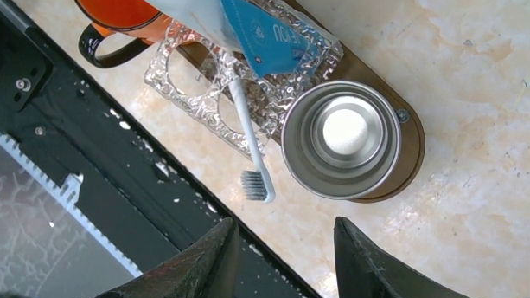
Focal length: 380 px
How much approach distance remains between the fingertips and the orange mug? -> 0.177 metres.
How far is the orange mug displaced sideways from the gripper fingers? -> 0.122 metres left.
